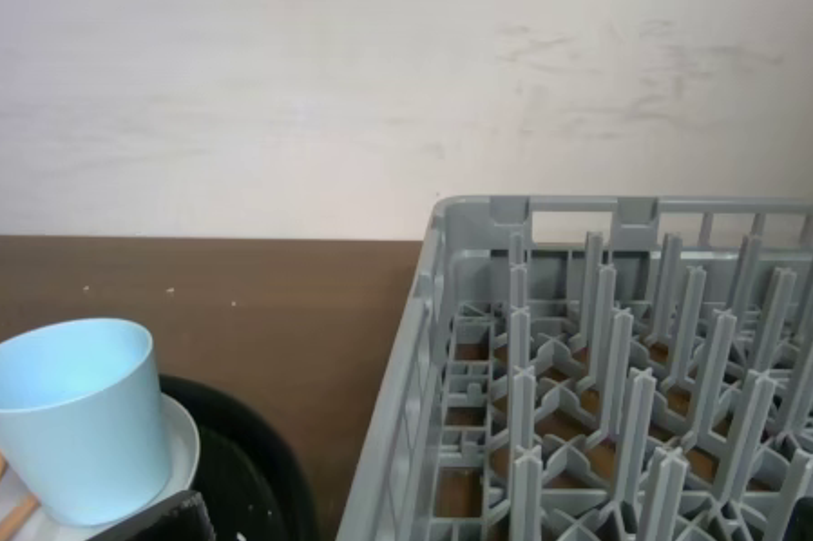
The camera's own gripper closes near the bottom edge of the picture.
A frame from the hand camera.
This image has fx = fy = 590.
How much farther forward along the gripper's axis is the blue cup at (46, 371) than the fingertips (mm)? Leave out the unit. Answer: 181
How far apart sideways are the gripper tips and the blue cup, and in what direction (mm)? Leave out the unit. Positive means left. Answer: 225
